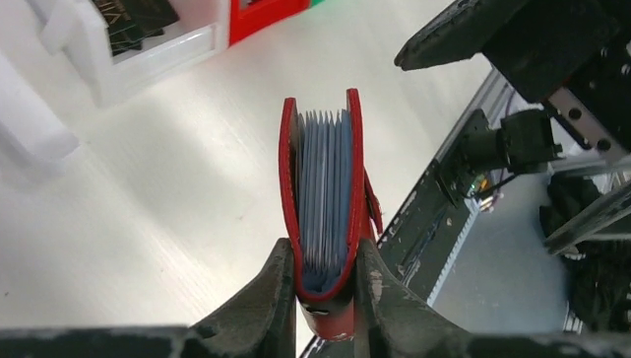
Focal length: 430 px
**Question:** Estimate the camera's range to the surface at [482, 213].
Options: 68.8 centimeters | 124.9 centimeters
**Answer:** 68.8 centimeters

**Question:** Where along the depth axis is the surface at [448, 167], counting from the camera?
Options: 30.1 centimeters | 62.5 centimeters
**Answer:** 62.5 centimeters

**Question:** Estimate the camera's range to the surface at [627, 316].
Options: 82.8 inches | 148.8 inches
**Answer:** 148.8 inches

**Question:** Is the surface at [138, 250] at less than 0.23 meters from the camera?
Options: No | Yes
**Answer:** No

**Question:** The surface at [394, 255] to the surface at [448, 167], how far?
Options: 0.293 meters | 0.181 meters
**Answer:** 0.181 meters

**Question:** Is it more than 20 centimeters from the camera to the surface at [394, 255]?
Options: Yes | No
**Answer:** Yes

